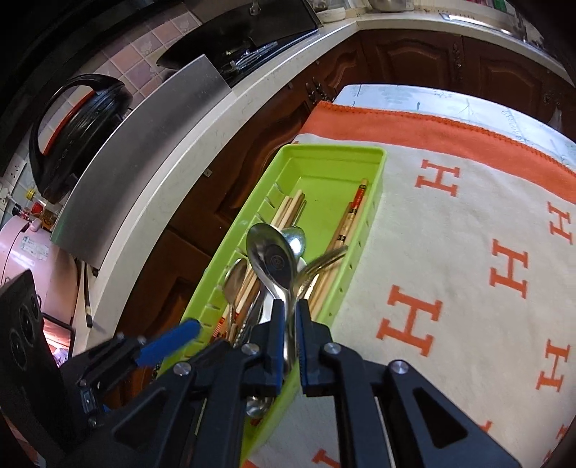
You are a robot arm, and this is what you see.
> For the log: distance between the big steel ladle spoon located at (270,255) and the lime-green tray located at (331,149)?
4.9 inches.
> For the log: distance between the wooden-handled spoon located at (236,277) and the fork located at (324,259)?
3.5 inches.
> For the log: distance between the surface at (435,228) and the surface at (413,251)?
1.3 inches.
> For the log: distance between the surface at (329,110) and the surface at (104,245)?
15.2 inches.
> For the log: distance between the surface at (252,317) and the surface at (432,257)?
6.7 inches.
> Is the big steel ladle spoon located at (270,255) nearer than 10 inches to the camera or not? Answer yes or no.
Yes.
